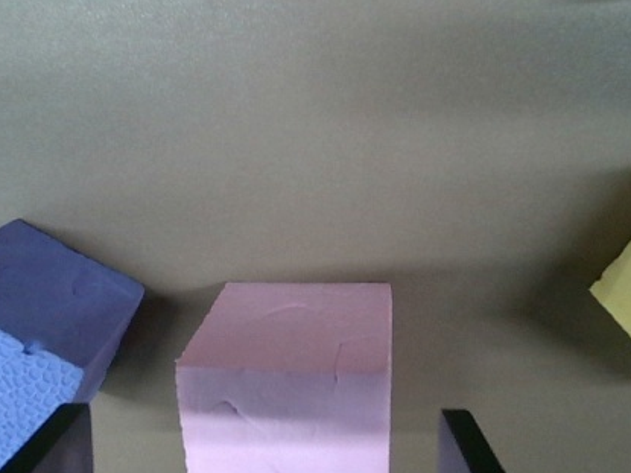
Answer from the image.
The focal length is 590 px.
**How deep is the pink block at (286, 368) relative to the fingertips, in the gripper's pointing direction? In m, please.**
0.008 m

**Along the line the hand is pointing, how far ahead of the fingertips does the blue block at (9, 332) lie? In m, please.**
0.015 m

**How far across, left or right, is the blue block at (9, 332) from the jaws?
[A] left by 0.078 m [B] right by 0.078 m**
A

**Please state the horizontal and vertical adjustment that aligns the gripper's axis with the pink block at (286, 368). In m, please.**
Right by 0.006 m, up by 0.018 m

